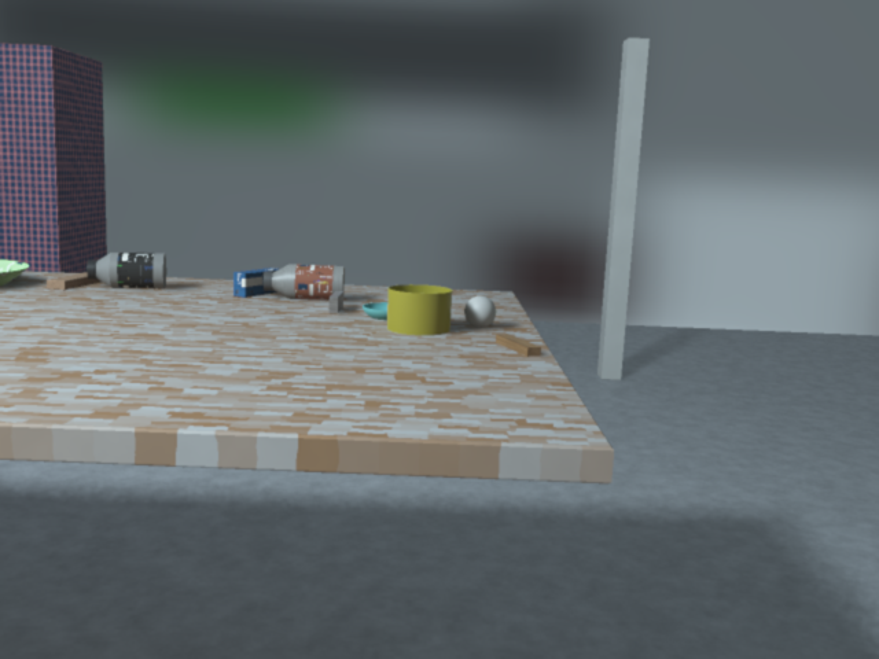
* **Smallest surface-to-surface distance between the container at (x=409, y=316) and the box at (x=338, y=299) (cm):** 10.9
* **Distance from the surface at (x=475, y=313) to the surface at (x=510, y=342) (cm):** 12.2
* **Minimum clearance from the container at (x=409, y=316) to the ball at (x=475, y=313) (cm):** 2.6
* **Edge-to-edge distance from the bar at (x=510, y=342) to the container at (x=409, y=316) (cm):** 7.6
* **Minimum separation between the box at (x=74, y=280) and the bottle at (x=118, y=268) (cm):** 1.2
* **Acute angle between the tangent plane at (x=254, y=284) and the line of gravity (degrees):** 0
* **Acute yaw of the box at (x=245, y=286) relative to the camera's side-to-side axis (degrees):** 61
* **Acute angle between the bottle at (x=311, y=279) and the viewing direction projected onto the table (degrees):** 87
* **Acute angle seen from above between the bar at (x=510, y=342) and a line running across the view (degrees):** 67
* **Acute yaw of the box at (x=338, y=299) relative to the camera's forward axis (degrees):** 1
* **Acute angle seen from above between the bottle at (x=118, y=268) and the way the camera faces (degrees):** 78
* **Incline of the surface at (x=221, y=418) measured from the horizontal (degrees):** 0
